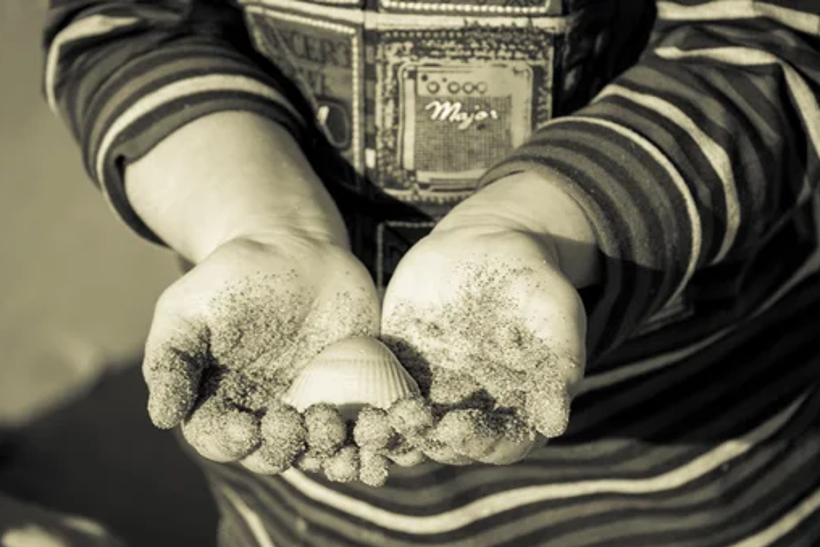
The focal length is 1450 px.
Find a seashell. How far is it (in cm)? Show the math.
Pixel: (352, 378)
Edges: (288, 389), (407, 371)
Size in the image = √((407 − 288)² + (389 − 371)²) = 120 px
True size ≈ 3.5 cm
Depth = focal length × true size ÷ size in the image = 1450 × 3.5 ÷ 120 = 42.3 cm
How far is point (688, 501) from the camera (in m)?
0.524
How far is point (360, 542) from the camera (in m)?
0.536
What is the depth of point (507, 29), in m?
0.477
